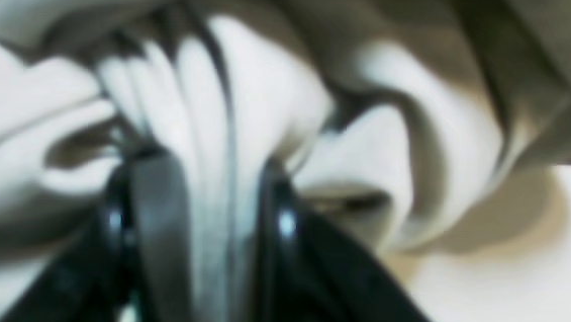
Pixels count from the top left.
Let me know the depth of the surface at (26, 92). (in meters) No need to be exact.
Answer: Depth: 0.11 meters.
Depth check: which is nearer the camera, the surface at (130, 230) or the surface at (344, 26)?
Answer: The surface at (130, 230), by the look of it.
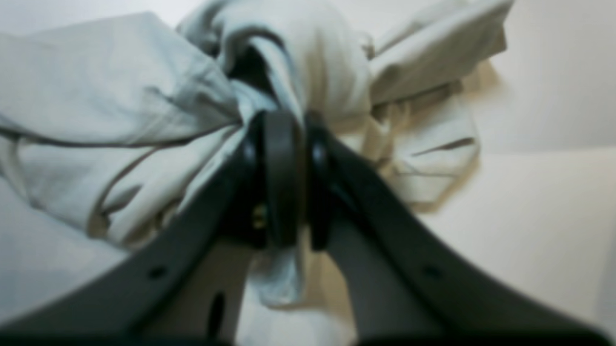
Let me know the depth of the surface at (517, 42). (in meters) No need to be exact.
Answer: Depth: 0.22 meters.
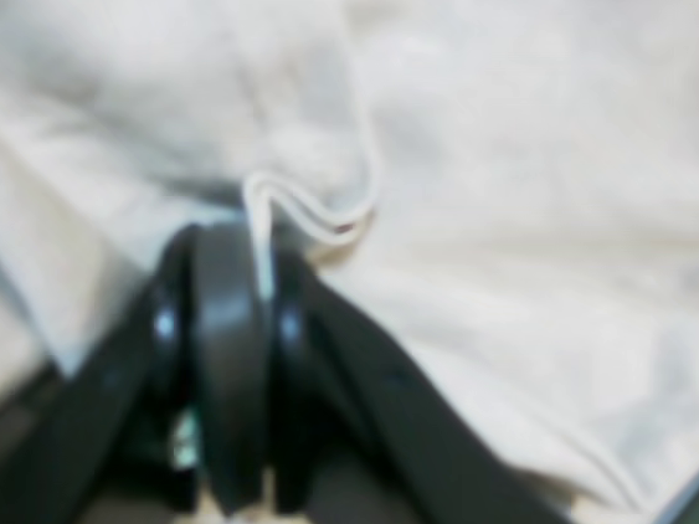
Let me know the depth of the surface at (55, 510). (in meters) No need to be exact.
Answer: Depth: 0.06 meters.
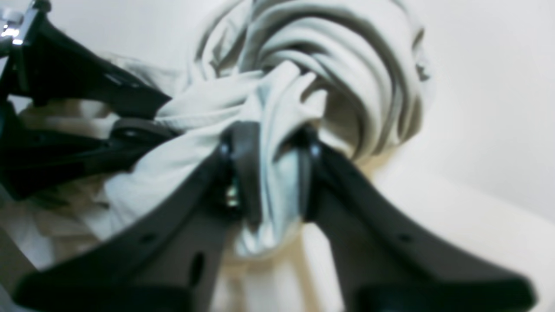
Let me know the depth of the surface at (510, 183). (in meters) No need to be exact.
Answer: Depth: 0.19 meters.
